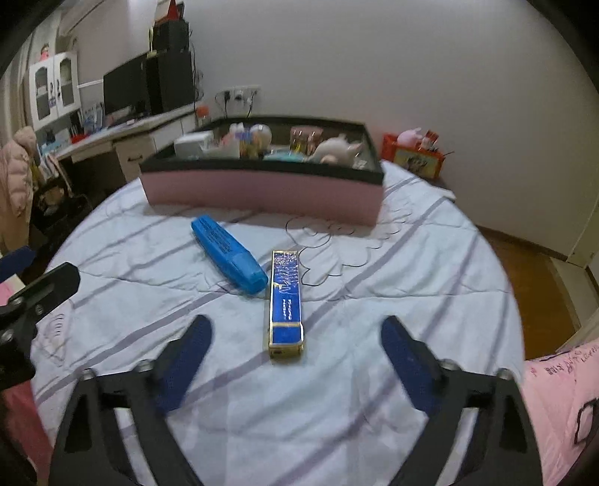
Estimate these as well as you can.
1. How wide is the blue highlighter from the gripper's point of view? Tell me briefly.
Around 2.6 cm, I'd say.
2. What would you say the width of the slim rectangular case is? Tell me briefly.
I'd estimate 2.0 cm.
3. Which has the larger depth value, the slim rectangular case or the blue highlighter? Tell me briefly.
I'd go with the blue highlighter.
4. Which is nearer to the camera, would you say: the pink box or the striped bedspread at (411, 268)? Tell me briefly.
The closer one is the striped bedspread.
